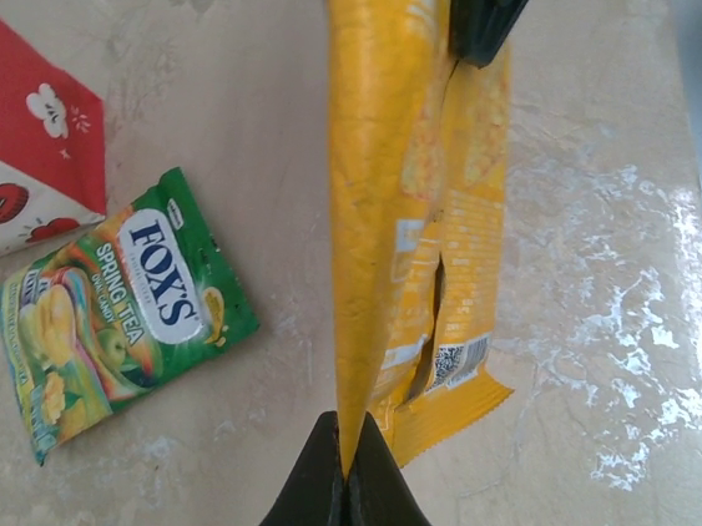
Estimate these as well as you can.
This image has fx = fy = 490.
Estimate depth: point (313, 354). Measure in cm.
28.1 centimetres

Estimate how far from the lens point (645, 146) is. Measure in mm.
268 millimetres

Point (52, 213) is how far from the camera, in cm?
32.1 centimetres

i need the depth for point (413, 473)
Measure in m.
0.251 metres

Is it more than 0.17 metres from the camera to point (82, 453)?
yes

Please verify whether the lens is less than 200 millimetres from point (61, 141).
no

